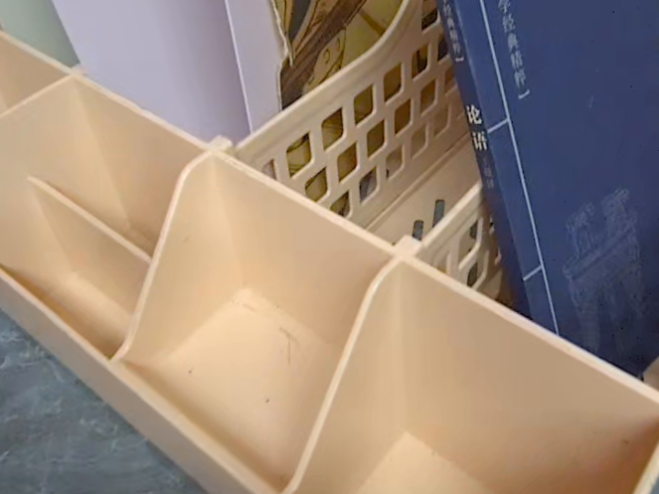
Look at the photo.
Q: the depth at the spot at (x=580, y=174)?
A: 22.3 centimetres
Q: If you stretched a string from the spot at (x=432, y=54) straight to the spot at (x=580, y=174), how long would it be?
A: 12.0 centimetres
Q: From the camera's point of view, is the spot at (x=410, y=315) or the spot at (x=432, y=54) farther away?
A: the spot at (x=432, y=54)
